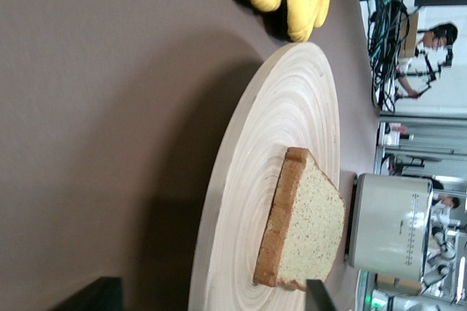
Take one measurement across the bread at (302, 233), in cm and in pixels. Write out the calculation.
Actual span ≈ 10.4 cm
Edge pixels: (288, 288), (320, 170)
Span in the image = √((320 - 288)² + (288 - 170)²) = 122 px
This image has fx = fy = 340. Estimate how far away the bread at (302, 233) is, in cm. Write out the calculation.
Distance from the camera = focal length × actual span / span in the image = 340 × 10.4 / 122 = 29.0 cm
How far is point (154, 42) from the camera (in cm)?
15.6
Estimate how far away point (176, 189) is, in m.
0.18
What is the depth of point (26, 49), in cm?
10.5
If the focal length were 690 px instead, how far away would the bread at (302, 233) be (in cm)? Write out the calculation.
Distance from the camera = focal length × actual span / span in the image = 690 × 10.4 / 122 = 58.8 cm
